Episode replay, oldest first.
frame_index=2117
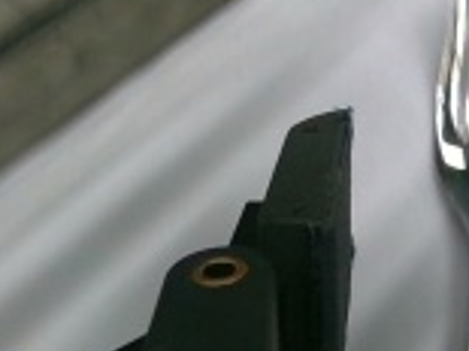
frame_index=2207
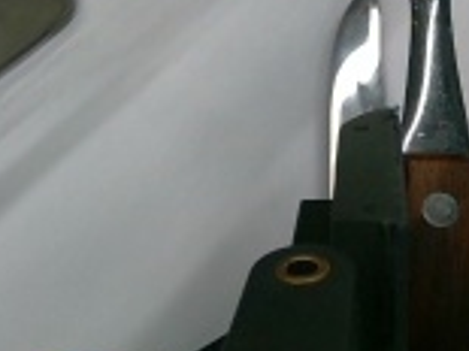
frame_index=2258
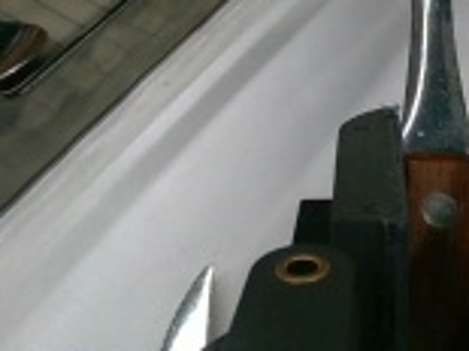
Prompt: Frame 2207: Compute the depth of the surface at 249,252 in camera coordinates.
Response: 16.3 cm

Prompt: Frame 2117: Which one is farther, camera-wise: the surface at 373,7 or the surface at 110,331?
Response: the surface at 373,7

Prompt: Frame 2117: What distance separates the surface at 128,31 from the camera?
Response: 15.1 cm

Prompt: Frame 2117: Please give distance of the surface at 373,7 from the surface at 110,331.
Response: 9.8 cm

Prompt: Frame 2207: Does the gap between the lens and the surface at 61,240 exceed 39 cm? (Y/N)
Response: N

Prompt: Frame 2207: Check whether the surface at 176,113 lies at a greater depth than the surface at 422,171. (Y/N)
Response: Y

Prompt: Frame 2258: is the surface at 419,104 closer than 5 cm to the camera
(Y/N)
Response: N

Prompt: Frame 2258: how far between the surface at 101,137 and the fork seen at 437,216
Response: 14.6 cm

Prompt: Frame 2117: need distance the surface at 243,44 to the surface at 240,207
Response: 4.4 cm

